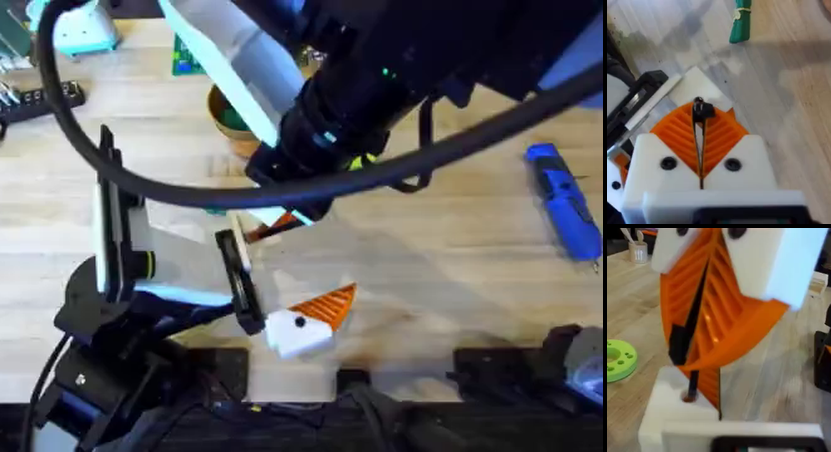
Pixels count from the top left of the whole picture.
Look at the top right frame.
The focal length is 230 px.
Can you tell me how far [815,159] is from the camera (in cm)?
40.1

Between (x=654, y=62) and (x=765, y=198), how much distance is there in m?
0.34

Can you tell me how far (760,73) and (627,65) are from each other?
23.7cm

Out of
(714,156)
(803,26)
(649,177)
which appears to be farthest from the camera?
(803,26)

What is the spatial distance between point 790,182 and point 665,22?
1.154ft

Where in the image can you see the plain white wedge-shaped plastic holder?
(697,84)

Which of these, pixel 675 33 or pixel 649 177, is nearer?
pixel 649 177

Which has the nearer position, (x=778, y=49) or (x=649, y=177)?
(x=649, y=177)

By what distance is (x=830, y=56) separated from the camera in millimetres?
369

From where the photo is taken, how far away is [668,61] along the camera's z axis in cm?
39.3

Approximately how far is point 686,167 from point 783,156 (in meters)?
0.31

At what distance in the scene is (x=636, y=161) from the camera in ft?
0.41

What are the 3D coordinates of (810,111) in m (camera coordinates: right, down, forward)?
(0.147, -0.001, 0.387)

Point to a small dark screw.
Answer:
(702, 112)

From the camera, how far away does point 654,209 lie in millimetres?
97

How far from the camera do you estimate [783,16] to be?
36.4 cm

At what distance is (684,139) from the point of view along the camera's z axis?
14.6 centimetres

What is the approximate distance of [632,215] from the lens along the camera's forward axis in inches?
4.09

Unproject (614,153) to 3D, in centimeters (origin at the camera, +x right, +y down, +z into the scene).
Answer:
(-10.8, 4.3, 22.7)
